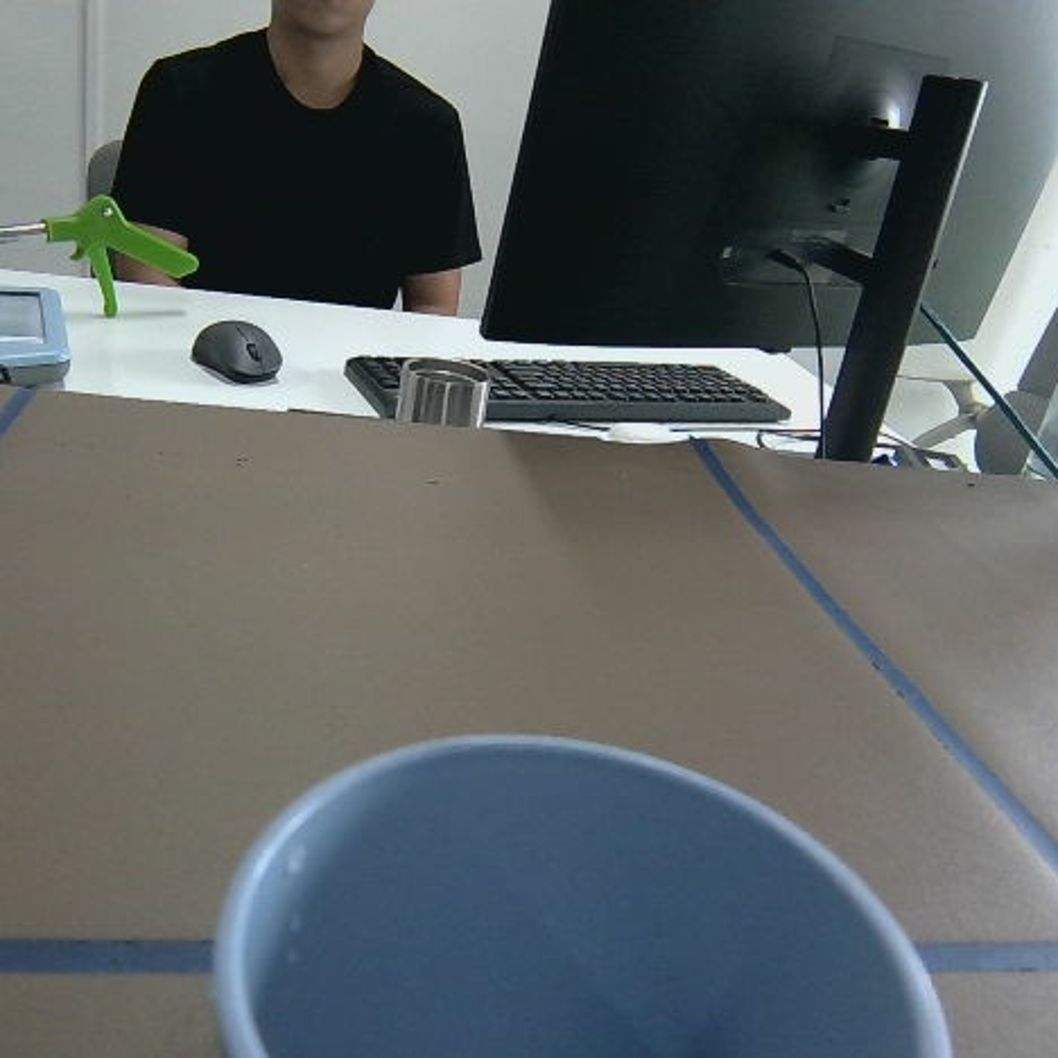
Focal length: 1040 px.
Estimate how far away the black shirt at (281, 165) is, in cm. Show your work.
Physical size ≈ 47.1 cm
Edge pixels: (122, 148), (468, 186)
Size in pixels = √((468 - 122)² + (186 - 148)²) = 348 px
Distance = focal length · physical size / size in pixels = 1040 · 47.1 / 348 = 140.8 cm
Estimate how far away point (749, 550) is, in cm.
52.5
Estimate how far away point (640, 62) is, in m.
0.631
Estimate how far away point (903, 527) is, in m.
0.583
